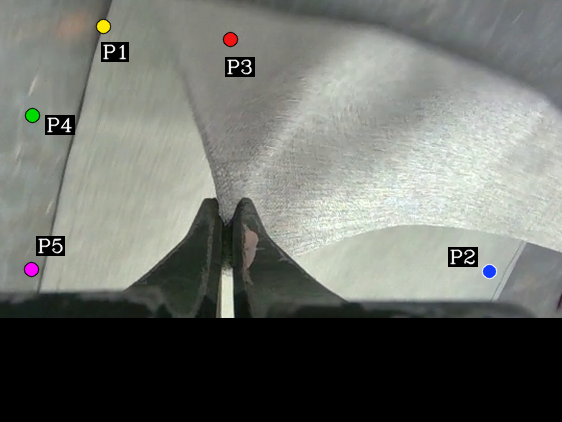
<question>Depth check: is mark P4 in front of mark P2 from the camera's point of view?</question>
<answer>Yes.</answer>
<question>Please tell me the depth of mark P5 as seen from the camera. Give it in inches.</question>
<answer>Maybe 10.1 inches.</answer>
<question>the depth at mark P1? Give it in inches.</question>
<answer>That's 8.9 inches.</answer>
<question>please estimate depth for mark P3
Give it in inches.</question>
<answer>It's about 9.9 inches away.</answer>
